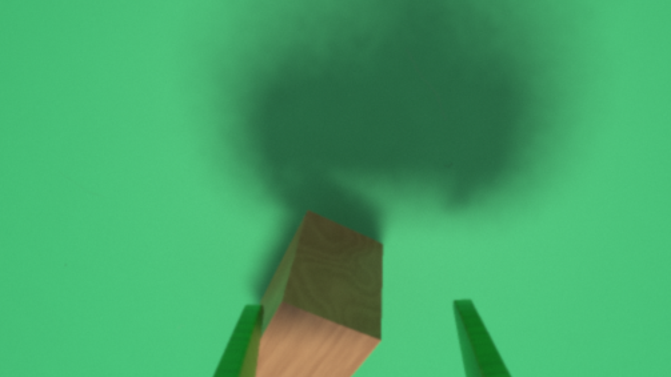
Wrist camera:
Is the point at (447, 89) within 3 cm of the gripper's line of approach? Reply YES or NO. NO.
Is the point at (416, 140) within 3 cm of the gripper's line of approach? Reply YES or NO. NO.
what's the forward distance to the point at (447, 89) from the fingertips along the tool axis Around 4 cm to go.
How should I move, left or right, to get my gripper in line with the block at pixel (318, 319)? Left!
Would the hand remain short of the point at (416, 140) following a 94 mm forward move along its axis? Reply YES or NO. NO.
